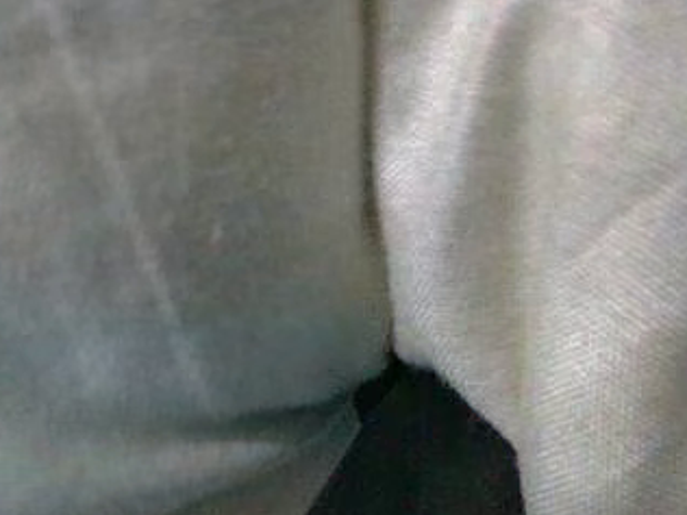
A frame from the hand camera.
Input: Checking: how far is the surface at (592, 492) from the surface at (503, 418)?
Output: 0.008 meters
Input: please estimate depth for the surface at (672, 385)
Output: 0.061 meters
Input: What is the depth value of the surface at (529, 357)?
Output: 0.064 meters
Input: Next, the distance between the surface at (479, 463) and the surface at (566, 359).
Output: 0.010 meters
Input: Can you tell how far the surface at (503, 418) is from the camera?
Output: 0.065 meters
Input: Checking: how far is the surface at (638, 333) from my camera right now?
Output: 0.061 meters
Input: what is distance of the surface at (592, 492) to the camera
Output: 0.063 meters
